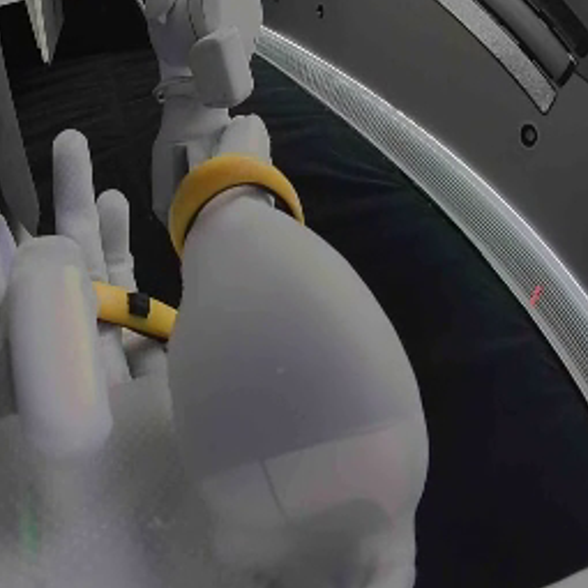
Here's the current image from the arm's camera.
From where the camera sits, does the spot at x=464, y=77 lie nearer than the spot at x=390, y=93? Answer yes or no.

Yes

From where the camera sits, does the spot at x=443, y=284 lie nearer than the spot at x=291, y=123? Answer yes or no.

Yes

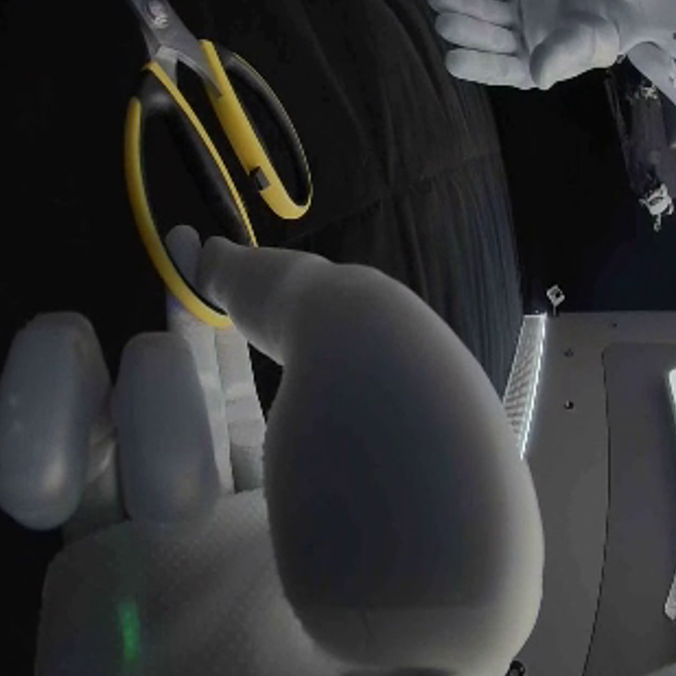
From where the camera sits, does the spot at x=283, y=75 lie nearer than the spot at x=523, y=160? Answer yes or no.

Yes

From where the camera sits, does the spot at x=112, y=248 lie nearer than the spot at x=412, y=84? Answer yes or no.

Yes

